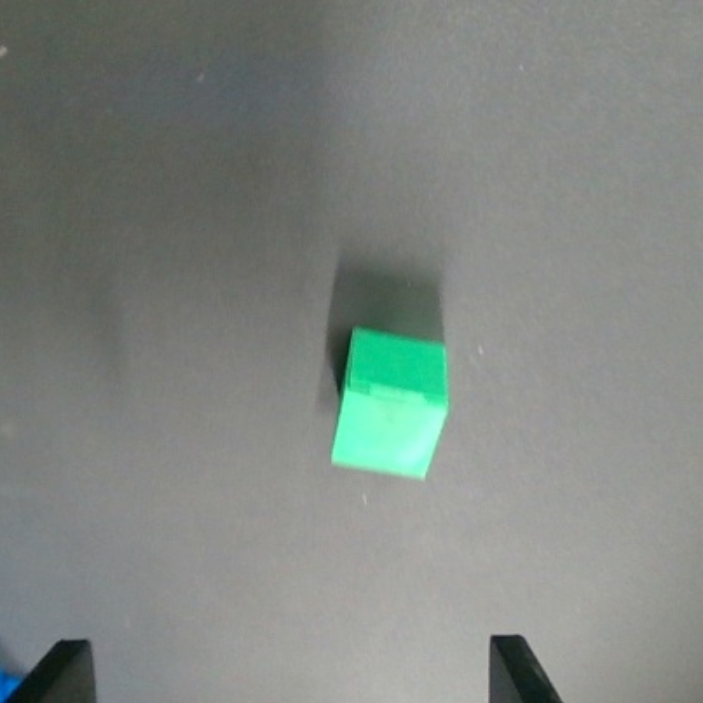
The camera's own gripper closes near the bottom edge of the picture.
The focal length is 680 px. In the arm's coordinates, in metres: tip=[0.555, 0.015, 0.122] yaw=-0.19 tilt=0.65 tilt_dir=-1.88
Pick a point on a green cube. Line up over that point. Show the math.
Green cube: at (395, 382)
Where the gripper would land: (336, 366)
Gap right in the picture ≈ 0.022 m
Gap up in the picture ≈ 0.014 m, ignoring height (the point only appears below the landing spot because of the viewpoint)
Picture right, in the arm's axes = (cos(yaw), sin(yaw)) = (cos(-0.19), sin(-0.19)) = (0.982, -0.189)
Picture up, in the arm's axes = (-sin(yaw), cos(yaw)) = (0.189, 0.982)
Move = gap right × picture right + gap up × picture up = 0.022 × (0.982, -0.189) + 0.014 × (0.189, 0.982) = (0.024, 0.010) m
Goal = tip + move = (0.555, 0.015) + (0.024, 0.010) = (0.579, 0.025) m
Distance to move = √(0.024² + 0.010²) = 0.026 m
Lined up to begin with (within 0.02 m)? 0.026 ≥ 0.02, so no
